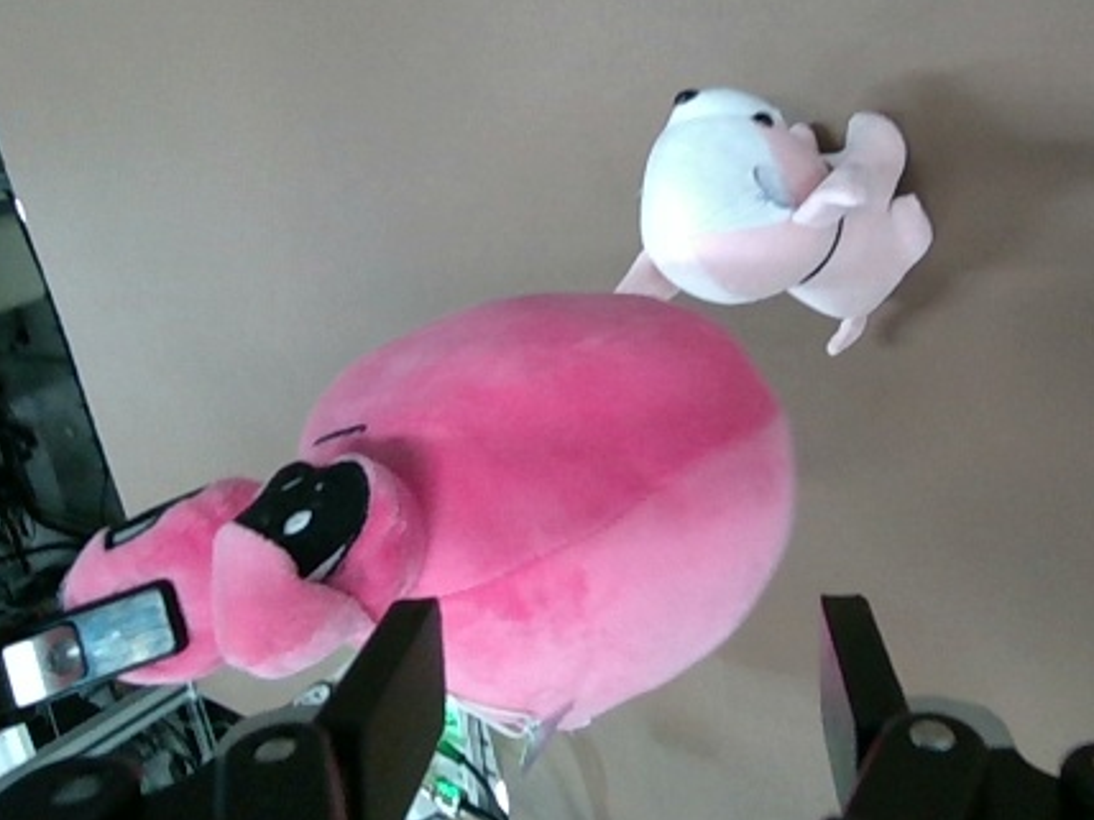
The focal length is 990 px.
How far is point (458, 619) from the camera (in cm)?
20.5
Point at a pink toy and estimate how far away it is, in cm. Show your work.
Location: (561, 466)
Edges: (338, 378), (572, 726)
Size in the image = √((572 − 338)² + (726 − 378)²) = 419 px
Actual size ≈ 9.9 cm
Depth = focal length × actual size / size in the image = 990 × 9.9 / 419 = 23.4 cm
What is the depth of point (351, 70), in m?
0.883
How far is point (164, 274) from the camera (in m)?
1.211
